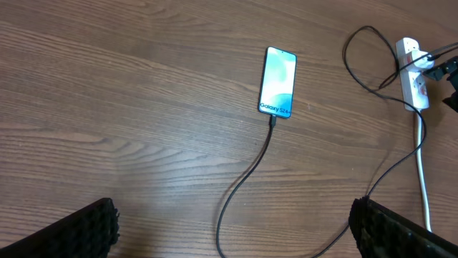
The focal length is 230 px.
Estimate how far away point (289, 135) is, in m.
0.503
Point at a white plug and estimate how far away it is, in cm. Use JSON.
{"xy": [409, 53], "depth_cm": 61.3}
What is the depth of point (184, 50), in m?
0.471
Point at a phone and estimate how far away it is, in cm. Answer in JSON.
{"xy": [275, 97], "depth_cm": 50.2}
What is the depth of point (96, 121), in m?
0.399
